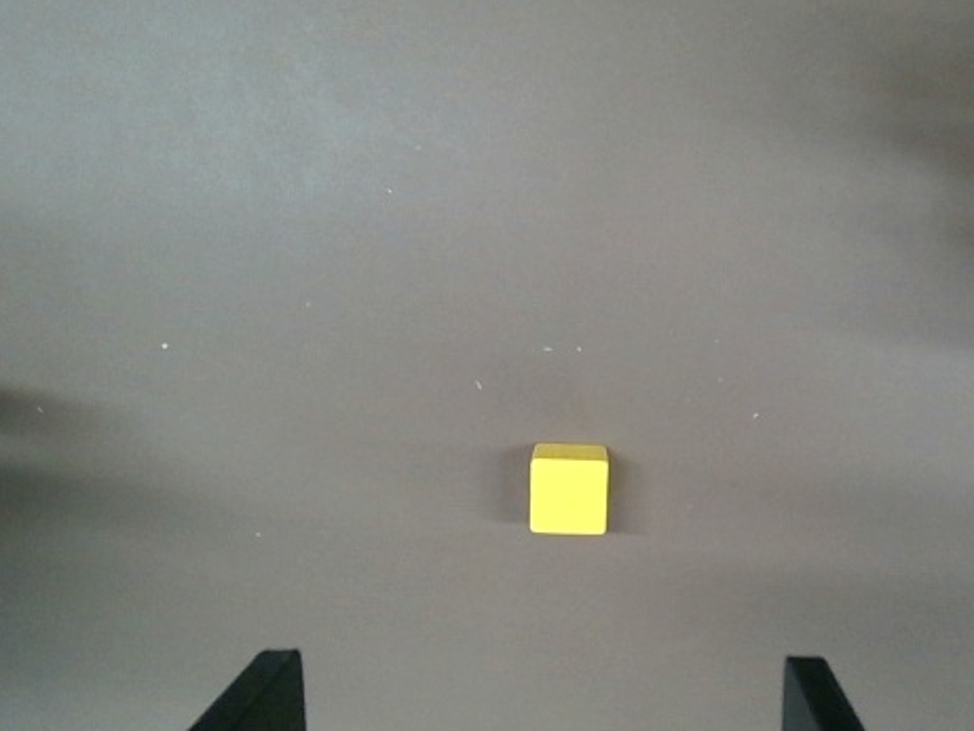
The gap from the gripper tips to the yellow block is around 0.363 m.
